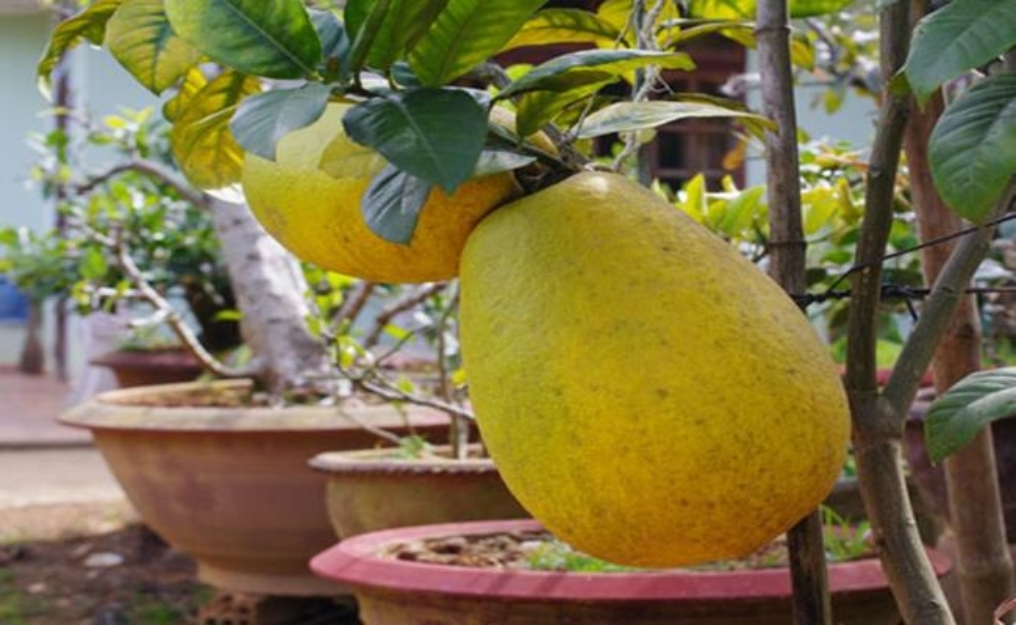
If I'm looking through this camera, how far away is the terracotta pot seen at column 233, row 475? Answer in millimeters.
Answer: About 3018 millimeters
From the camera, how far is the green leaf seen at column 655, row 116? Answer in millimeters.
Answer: About 1383 millimeters
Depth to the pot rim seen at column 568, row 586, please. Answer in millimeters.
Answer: About 1889 millimeters
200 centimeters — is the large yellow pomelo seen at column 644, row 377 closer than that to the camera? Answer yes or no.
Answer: Yes
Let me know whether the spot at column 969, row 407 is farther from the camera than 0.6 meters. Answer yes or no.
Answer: Yes
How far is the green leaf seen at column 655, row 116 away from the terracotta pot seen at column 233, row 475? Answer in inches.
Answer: About 67.8 inches
